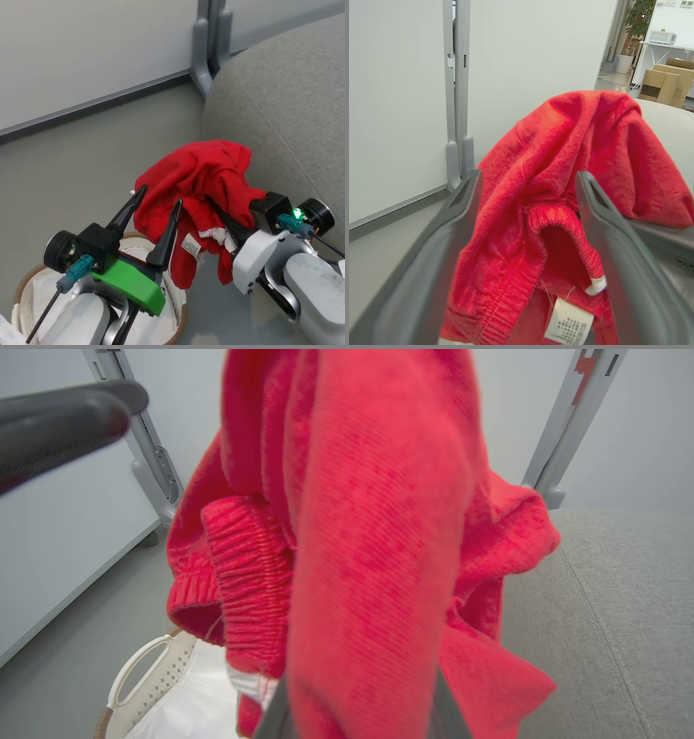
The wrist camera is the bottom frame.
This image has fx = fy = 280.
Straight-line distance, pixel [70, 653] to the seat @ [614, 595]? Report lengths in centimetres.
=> Roughly 93.0 centimetres.
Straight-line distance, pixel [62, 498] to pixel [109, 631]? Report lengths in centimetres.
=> Roughly 29.9 centimetres.
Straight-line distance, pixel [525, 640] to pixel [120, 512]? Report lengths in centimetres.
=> Roughly 86.0 centimetres.
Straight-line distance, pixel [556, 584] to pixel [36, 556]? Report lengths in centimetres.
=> Roughly 86.2 centimetres.
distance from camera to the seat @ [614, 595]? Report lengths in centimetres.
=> Roughly 26.1 centimetres.
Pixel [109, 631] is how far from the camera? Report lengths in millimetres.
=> Roughly 625 millimetres.
